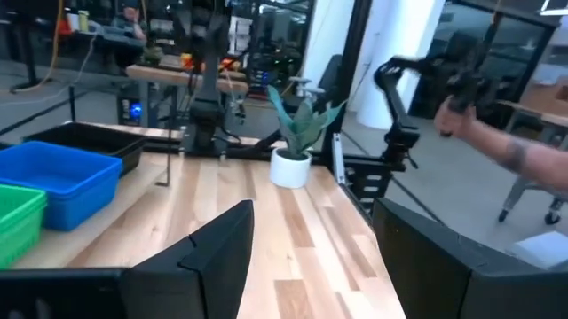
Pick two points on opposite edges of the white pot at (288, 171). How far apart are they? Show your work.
Physical size ≈ 9.4 cm
Edges: (271, 165), (308, 171)
Size in pixels = √((308 − 271)² + (171 − 165)²) = 37 px
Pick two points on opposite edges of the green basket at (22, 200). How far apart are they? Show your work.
Physical size ≈ 8.0 cm
Edges: (23, 188), (23, 254)
Size in pixels = 254 − 188 = 66 px
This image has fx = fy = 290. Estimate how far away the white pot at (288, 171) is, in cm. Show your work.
Distance = focal length × physical size / size in pixels = 290 × 9.4 / 37 = 73.7 cm
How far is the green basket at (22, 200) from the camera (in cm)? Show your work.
Distance = focal length × physical size / size in pixels = 290 × 8.0 / 66 = 35.2 cm
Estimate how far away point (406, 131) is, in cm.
90.6
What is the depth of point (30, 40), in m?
3.186
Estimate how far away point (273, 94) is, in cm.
70.8
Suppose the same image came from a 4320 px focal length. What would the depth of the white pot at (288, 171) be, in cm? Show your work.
Distance = focal length × physical size / size in pixels = 4320 × 9.4 / 37 = 1097.5 cm
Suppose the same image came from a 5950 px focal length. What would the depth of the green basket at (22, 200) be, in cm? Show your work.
Distance = focal length × physical size / size in pixels = 5950 × 8.0 / 66 = 721.2 cm
